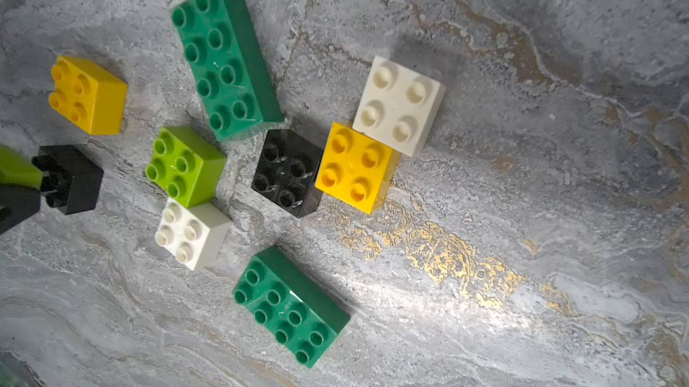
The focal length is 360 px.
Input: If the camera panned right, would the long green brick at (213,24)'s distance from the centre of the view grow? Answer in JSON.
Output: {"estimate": "yes"}
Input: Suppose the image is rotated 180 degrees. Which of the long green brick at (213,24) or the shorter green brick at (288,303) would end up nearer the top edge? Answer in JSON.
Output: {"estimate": "the shorter green brick"}
